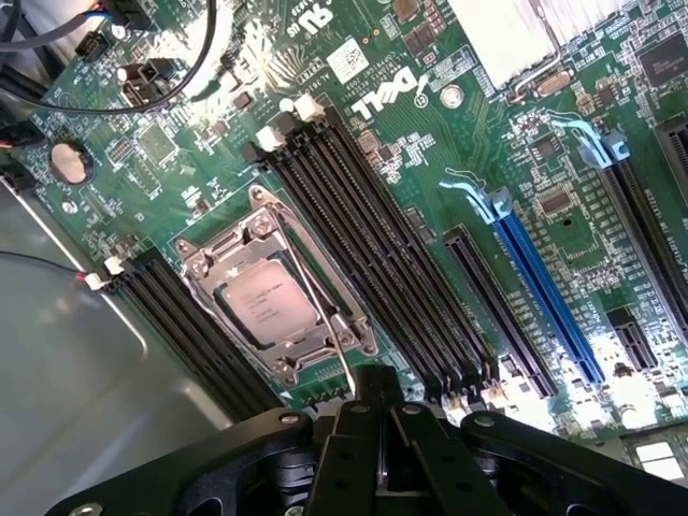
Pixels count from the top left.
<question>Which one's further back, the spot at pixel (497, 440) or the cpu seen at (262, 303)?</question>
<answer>The cpu seen at (262, 303).</answer>
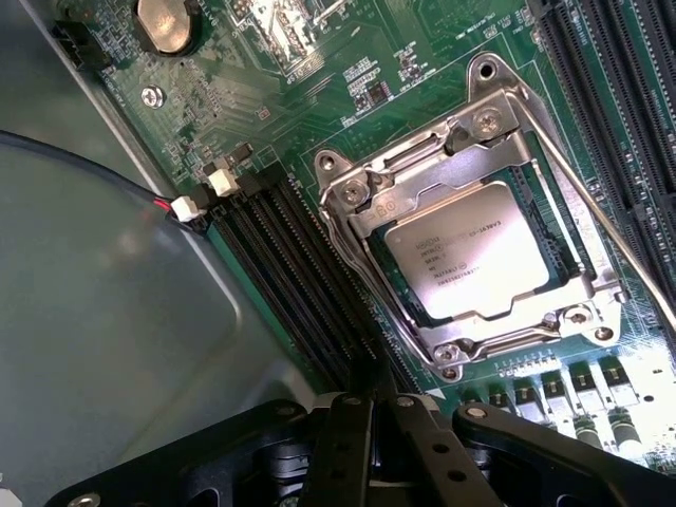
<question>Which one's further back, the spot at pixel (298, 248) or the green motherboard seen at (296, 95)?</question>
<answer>The spot at pixel (298, 248).</answer>
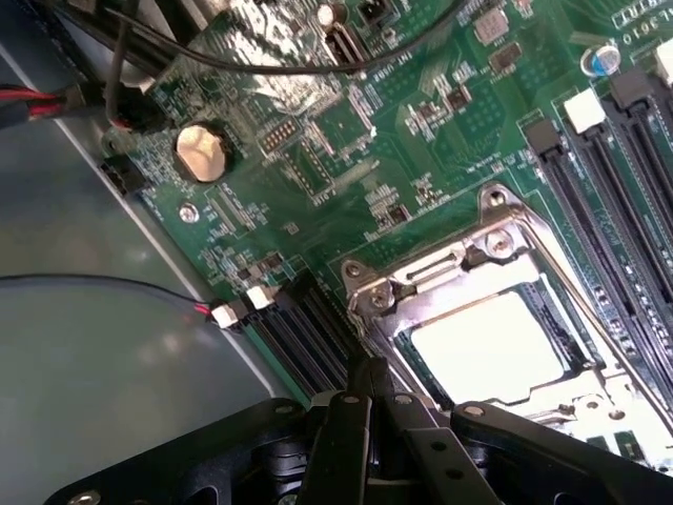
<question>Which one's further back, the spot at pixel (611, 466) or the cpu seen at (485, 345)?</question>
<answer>The cpu seen at (485, 345).</answer>
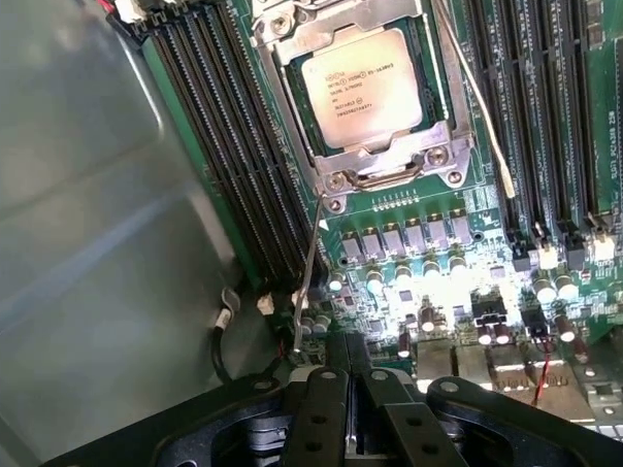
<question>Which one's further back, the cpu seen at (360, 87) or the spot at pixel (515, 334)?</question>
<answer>The spot at pixel (515, 334).</answer>
